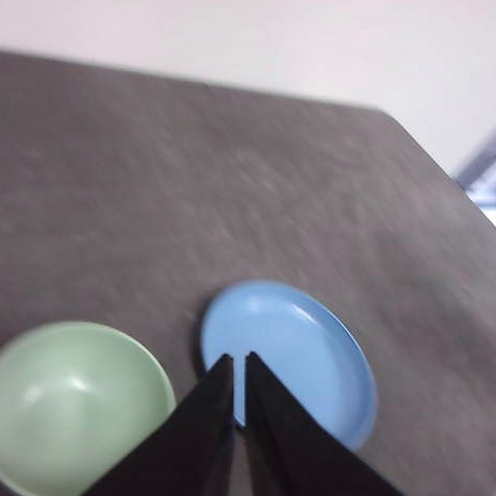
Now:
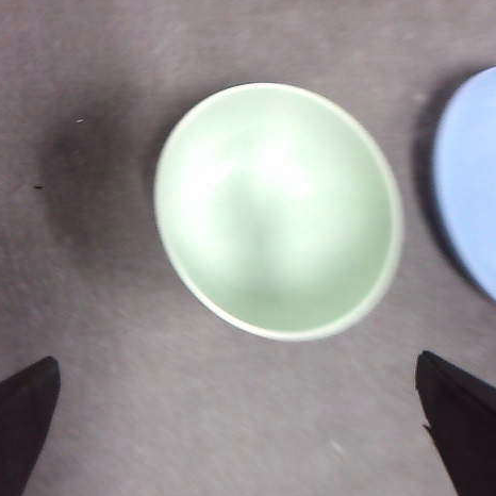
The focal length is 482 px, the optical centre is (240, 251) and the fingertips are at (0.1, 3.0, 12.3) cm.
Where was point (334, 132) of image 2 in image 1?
[126, 351]
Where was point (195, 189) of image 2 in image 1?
[10, 415]
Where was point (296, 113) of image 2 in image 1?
[94, 344]
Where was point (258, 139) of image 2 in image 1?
[64, 367]
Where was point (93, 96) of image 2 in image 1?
out of view
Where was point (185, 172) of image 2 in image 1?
[1, 402]
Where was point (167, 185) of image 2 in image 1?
out of view
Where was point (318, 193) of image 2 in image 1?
[118, 395]
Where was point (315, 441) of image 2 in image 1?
out of view
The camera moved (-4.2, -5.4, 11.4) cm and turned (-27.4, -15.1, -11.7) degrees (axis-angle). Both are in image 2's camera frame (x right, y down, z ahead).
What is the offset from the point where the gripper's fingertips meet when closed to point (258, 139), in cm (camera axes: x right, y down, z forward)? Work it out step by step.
Match in image 1: (64, 367)
Lens distortion: small
Without the rotation = (64, 367) rotated by (27.4, 15.1, 11.7) degrees = (203, 108)
Disparity in x = 203 - 258 = -55 px
Pixels from centre = 203 - 240 = -37 px
Depth = (focal length * move right - pixels from centre * move ahead) / disparity = (482 * (-4.2) - (-37) * 11.4) / (-55) = (-2024.4 - (-421.8)) / (-55) = -1602.6 / (-55) = 29.1 cm
Right of the camera = (x - centre x) * depth / focal length = (258 - 240) * 29.1 / 482 = 1.1 cm
Down from the camera = (y - centre y) * depth / focal length = (139 - 251) * 29.1 / 482 = -6.8 cm
From the fingertips = (right, down, depth) - fingertips = (1.1, -6.8, 29.1) - (0.1, 3.0, 12.3) = (1.0, -9.8, 16.8) cm
Would the fingertips close on that exact spot? no
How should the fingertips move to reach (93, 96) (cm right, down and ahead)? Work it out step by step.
Match in image 1: out of view, so can't triangulate
Depth ≈ 29.1 cm
Right of the camera = (x - centre x) * depth / focal length = (93 - 240) * 29.1 / 482 = -8.9 cm
Down from the camera = (y - centre y) * depth / focal length = (96 - 251) * 29.1 / 482 = -9.4 cm
From the fingertips = (right, down, depth) - fingertips = (-8.9, -9.4, 29.1) - (0.1, 3.0, 12.3) = (-9.0, -12.4, 16.8) cm
Would the fingertips close on that exact spot? no
